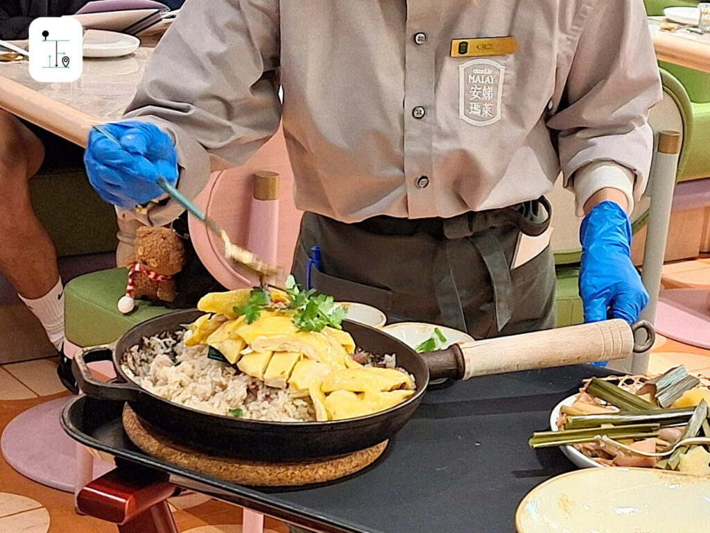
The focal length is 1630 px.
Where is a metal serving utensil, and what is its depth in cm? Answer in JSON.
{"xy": [213, 228], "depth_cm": 142.8}
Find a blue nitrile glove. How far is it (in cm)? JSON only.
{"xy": [609, 266], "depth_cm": 163.8}
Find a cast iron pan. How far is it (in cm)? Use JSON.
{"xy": [345, 429], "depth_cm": 130.2}
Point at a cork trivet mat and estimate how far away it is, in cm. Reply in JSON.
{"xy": [242, 466], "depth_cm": 130.7}
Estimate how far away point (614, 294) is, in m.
1.610
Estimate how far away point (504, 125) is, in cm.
170.9
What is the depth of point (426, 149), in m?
1.678
